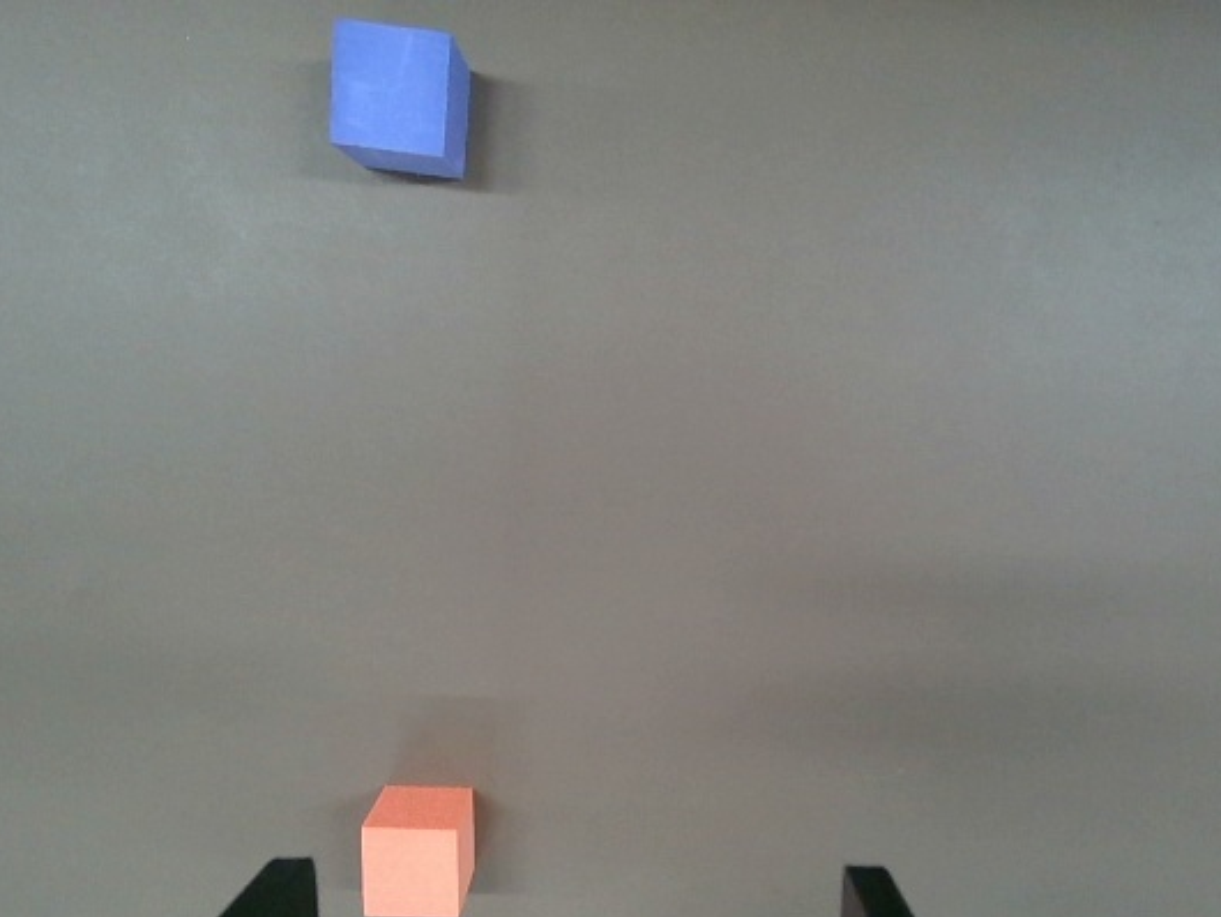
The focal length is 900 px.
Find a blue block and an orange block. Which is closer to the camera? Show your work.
Blue block: pixel (402, 79), depth ~ 45.4 cm
Orange block: pixel (418, 835), depth ~ 55.6 cm
Comparison: 45.4 < 55.6
Closer to the camera: blue block
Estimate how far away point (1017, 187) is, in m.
0.53
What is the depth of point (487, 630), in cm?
58.3
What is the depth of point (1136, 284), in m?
0.55
